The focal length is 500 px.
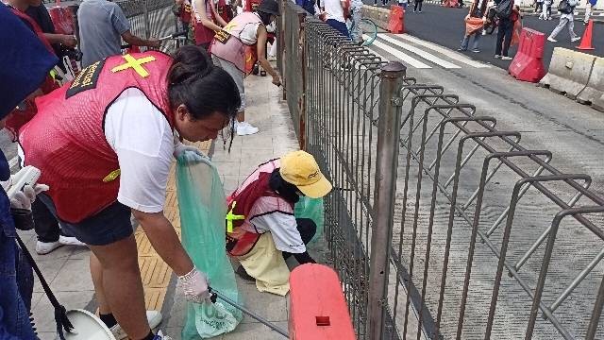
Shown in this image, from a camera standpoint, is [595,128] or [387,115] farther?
[595,128]

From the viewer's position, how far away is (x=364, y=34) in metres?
14.5

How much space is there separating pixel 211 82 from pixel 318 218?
1.93 meters

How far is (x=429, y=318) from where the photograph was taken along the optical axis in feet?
8.84

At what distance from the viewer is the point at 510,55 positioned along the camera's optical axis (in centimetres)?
1143

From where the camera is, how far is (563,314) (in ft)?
8.92

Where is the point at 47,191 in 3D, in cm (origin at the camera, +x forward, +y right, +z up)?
(195, -98, -8)

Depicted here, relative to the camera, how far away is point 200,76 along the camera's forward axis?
65.9 inches

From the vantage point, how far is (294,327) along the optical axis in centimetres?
142

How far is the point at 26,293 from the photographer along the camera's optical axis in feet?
4.89

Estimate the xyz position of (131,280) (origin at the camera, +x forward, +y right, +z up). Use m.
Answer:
(2.23, -0.75, -0.49)

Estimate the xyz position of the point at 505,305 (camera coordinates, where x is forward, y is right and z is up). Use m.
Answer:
(2.86, 1.16, -0.77)

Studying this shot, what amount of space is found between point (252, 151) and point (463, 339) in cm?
312

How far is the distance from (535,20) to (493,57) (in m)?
10.6

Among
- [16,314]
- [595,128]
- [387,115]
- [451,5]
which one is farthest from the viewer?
[451,5]

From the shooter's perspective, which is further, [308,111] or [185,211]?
[308,111]

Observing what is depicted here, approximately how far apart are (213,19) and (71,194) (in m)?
4.91

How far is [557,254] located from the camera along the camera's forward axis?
11.0 feet

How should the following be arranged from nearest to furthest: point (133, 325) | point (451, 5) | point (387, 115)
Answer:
point (387, 115) < point (133, 325) < point (451, 5)

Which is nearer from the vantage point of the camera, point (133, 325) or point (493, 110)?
point (133, 325)

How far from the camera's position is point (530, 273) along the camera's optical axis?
3.02 m

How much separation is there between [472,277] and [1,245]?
266 cm

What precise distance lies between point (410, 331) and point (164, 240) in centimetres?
144
